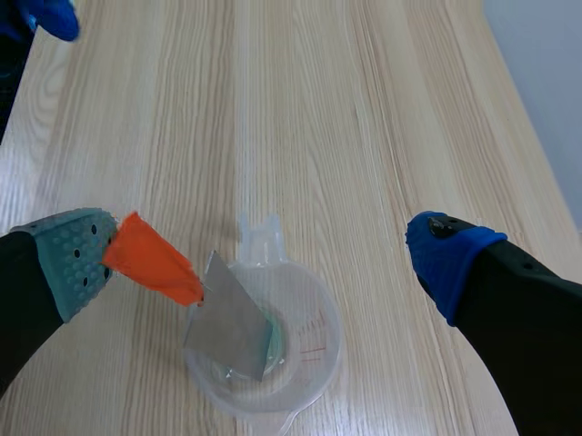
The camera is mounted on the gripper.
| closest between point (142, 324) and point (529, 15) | point (142, 324) |
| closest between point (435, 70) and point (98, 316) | point (98, 316) |
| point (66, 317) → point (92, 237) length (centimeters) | 2 |
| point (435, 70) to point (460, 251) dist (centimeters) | 47 |
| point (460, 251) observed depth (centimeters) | 9 |
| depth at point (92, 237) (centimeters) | 10 |
